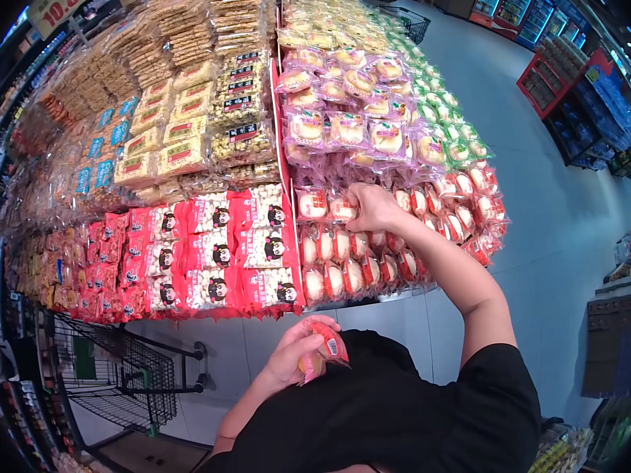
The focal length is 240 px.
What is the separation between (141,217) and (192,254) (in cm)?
19.2

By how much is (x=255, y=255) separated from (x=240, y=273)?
53 millimetres

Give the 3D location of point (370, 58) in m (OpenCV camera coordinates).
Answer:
(0.119, -0.388, 0.410)

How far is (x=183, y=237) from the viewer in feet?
1.39

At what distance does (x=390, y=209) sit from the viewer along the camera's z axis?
41.6 centimetres

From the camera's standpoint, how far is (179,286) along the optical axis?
15.85 inches

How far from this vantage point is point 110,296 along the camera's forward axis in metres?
0.40

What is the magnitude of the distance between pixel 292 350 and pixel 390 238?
1.063ft

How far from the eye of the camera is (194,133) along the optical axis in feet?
1.21

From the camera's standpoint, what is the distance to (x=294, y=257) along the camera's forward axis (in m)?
0.42

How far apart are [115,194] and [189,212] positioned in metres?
0.18

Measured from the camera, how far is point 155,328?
1368 millimetres

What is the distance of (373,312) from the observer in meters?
1.56

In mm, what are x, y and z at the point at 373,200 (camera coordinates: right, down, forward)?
(104, -65, 424)

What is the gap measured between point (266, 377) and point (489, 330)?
0.35 m

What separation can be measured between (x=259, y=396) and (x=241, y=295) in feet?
0.62

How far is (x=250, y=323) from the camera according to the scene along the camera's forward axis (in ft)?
4.78

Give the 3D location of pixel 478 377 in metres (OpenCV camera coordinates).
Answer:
(0.194, 0.170, 0.203)
